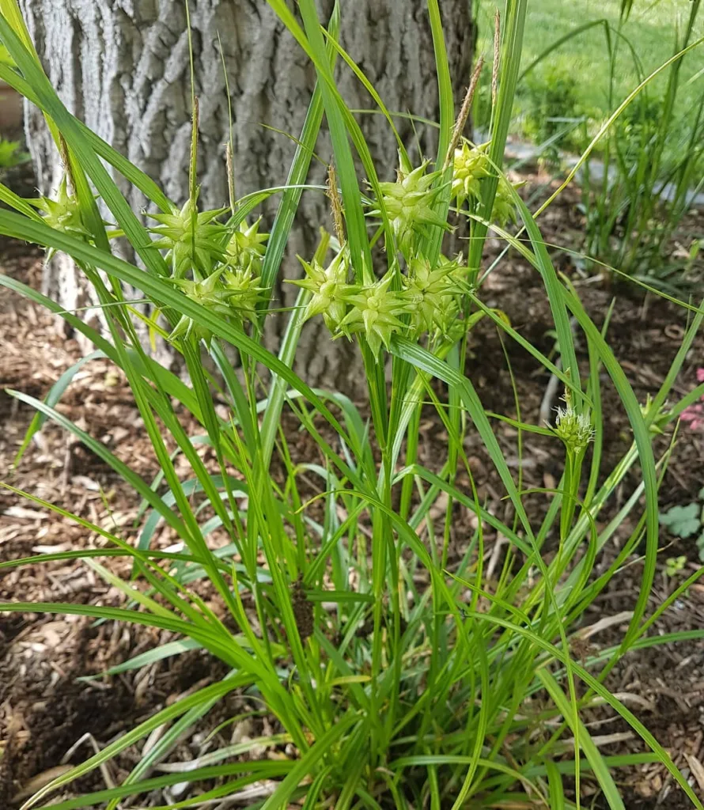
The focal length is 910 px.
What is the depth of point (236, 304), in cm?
30.8
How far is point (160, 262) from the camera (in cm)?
32.3
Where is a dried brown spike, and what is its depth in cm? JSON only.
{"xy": [496, 58], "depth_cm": 29.9}
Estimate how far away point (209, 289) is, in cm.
30.1
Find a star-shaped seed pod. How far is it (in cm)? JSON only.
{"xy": [410, 206], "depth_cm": 29.5}
